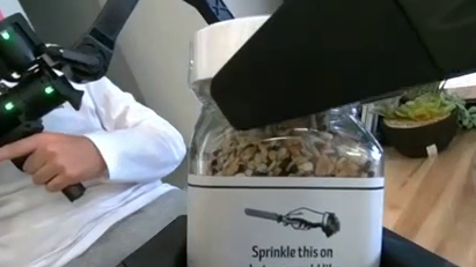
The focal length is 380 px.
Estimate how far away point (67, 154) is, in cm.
49.4
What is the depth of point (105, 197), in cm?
64.8
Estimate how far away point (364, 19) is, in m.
0.064
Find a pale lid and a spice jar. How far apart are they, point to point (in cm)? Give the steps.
Pale lid: pixel (219, 39), depth ≈ 7.7 cm
Spice jar: pixel (285, 193), depth ≈ 7.2 cm
Gap in the image plane ≈ 3.4 cm
Depth gap = 7.7 − 7.2 = 0.5 cm
Total distance = √(gap in the image plane² + depth gap²) = √(3.4² + 0.5²) = 3.4 cm
